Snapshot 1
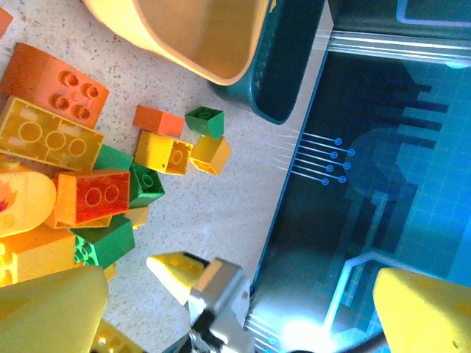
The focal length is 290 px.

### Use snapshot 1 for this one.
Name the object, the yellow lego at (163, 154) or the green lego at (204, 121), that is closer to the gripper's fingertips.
The yellow lego

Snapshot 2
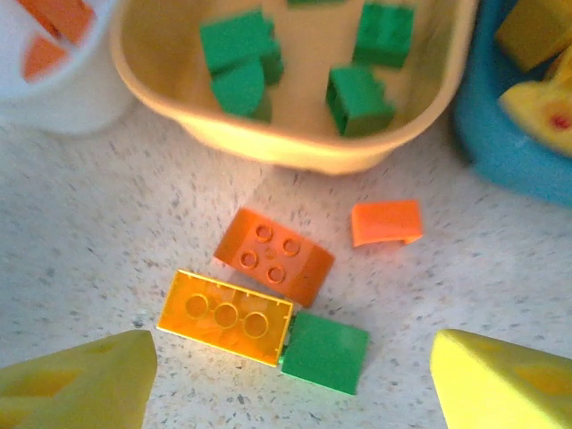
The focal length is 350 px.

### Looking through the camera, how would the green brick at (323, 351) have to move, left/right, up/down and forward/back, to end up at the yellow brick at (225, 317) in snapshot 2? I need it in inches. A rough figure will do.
Left by 2 inches / up by 1 inch / forward by 0 inches

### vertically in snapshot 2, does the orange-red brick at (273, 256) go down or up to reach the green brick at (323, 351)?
Down

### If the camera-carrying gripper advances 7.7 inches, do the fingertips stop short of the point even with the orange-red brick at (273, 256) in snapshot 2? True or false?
False

